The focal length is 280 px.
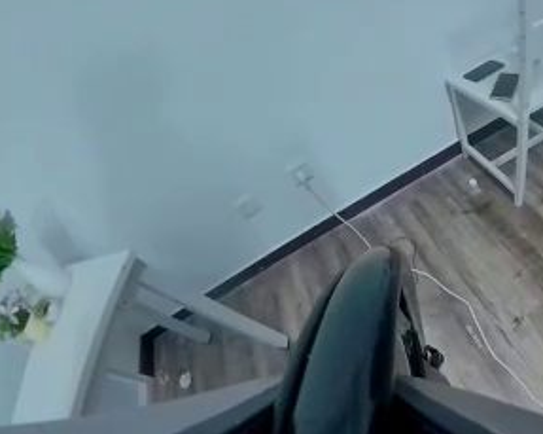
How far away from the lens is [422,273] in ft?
3.266

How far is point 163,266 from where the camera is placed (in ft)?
4.655

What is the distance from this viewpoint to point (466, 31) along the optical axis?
2.697 feet

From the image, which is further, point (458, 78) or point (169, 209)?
point (169, 209)

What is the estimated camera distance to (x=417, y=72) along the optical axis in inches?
36.98

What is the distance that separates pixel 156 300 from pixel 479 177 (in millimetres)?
1809

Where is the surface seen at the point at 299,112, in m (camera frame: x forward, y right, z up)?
(1.020, 0.093, 0.382)

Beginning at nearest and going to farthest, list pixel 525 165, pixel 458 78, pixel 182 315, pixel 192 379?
pixel 525 165, pixel 458 78, pixel 192 379, pixel 182 315

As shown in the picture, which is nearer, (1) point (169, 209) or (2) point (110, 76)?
(2) point (110, 76)

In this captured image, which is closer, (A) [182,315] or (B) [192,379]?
(B) [192,379]

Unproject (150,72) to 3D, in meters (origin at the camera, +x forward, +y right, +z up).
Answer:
(0.873, -0.401, 0.452)

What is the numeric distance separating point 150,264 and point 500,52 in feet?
6.078

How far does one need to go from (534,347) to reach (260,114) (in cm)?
123.5

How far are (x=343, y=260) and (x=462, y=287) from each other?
539mm

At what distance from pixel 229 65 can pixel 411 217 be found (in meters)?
0.954

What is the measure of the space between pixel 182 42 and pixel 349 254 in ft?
3.434

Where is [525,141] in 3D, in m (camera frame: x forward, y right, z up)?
(0.677, 0.800, 0.265)

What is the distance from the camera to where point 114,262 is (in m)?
0.773

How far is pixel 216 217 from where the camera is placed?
1280 millimetres

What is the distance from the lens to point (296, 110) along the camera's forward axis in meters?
1.013

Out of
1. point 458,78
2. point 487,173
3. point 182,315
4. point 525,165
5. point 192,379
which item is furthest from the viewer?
point 182,315

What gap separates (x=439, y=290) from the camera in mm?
916

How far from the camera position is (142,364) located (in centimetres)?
176.2
